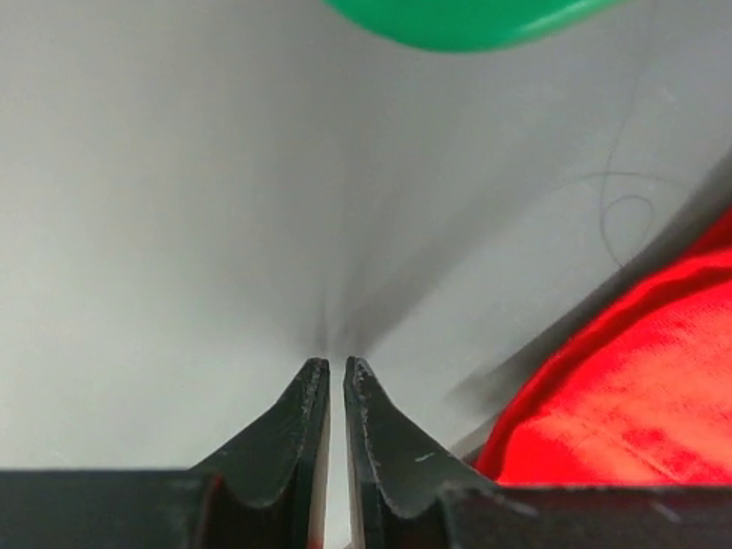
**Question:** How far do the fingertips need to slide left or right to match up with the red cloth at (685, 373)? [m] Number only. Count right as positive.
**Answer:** 0.084

